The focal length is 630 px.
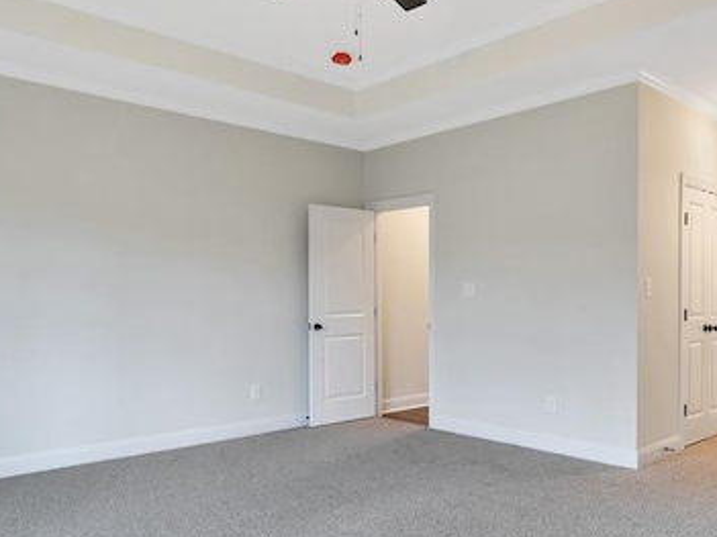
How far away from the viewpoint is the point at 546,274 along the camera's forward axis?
4.64 metres

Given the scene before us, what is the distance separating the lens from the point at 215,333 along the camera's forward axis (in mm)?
5198

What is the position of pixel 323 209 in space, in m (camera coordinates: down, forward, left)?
(-0.52, 5.80, 0.29)

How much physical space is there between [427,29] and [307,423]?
3411mm

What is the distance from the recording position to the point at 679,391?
447cm

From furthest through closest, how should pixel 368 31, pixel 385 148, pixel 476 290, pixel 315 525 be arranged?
pixel 385 148, pixel 476 290, pixel 368 31, pixel 315 525

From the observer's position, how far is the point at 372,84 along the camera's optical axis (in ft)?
17.2

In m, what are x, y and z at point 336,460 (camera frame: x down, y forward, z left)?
(1.38, 4.47, 0.15)

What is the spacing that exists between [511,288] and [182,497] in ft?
9.10

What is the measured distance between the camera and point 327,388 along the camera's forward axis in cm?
573

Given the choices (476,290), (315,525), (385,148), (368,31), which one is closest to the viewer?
(315,525)

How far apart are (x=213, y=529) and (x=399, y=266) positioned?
3866 millimetres

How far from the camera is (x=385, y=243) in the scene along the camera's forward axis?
21.2 ft

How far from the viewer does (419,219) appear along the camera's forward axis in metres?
6.78

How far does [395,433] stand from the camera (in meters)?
5.28

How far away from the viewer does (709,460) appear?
164 inches

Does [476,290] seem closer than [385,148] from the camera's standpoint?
Yes

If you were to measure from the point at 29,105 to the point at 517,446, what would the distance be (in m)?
4.19

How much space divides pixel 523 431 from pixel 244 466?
210cm

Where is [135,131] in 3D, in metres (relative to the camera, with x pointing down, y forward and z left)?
(-1.00, 4.89, 1.63)

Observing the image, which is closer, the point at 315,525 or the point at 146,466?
the point at 315,525

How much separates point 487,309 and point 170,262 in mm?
2508

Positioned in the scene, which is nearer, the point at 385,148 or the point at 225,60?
the point at 225,60
